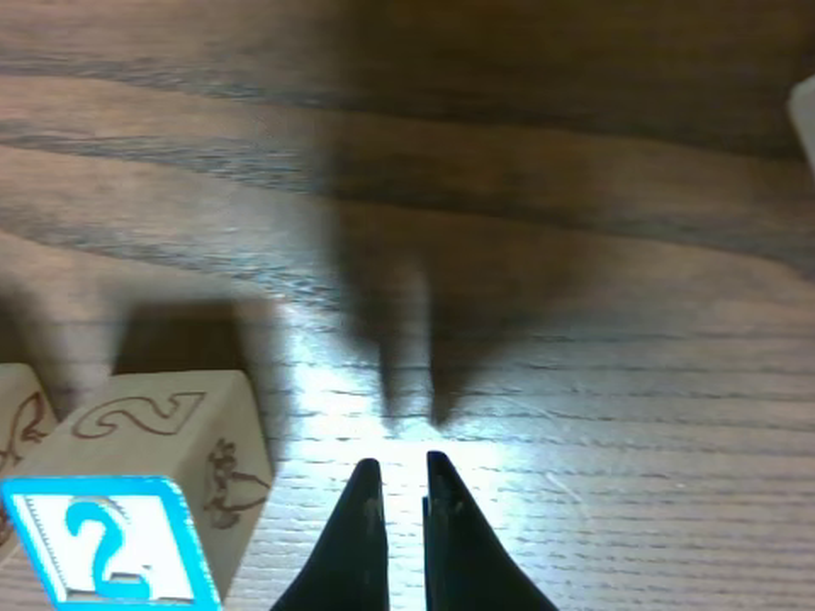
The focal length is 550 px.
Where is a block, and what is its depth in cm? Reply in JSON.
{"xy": [134, 499], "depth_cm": 8.1}
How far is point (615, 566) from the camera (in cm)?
11.4
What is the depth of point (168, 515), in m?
0.081
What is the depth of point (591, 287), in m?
0.091
